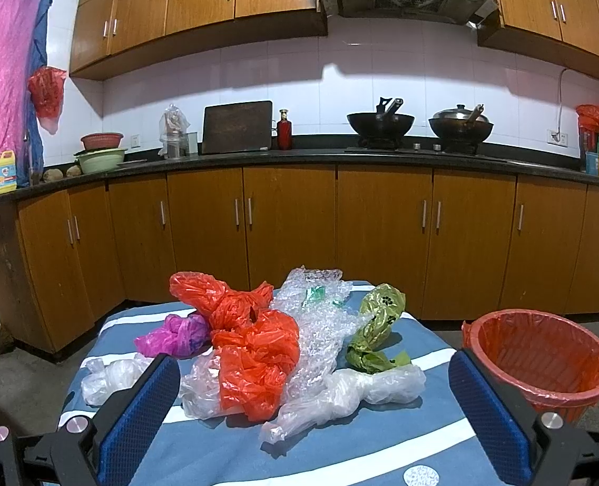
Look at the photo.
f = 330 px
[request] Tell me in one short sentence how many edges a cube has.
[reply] A cube has twelve edges.
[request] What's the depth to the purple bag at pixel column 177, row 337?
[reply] 0.435 m
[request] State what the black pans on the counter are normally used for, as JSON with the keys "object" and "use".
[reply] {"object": "black pan", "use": "cooking food"}
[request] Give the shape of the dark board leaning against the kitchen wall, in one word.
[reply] rectangular
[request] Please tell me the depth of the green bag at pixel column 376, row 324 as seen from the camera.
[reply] 0.440 m
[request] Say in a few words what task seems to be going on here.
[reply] clearing up plastic bags
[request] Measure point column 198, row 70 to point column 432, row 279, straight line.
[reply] 1.793 m
